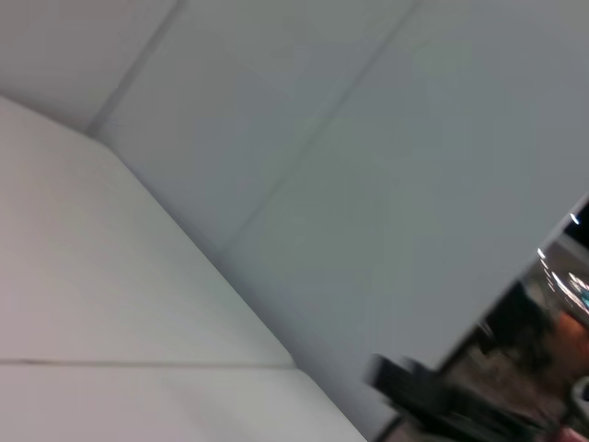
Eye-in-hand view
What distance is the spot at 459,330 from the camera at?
79.3 cm from the camera.
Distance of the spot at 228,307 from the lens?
Roughly 82.8 cm from the viewpoint.
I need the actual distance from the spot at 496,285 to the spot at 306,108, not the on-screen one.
approx 41.1 cm
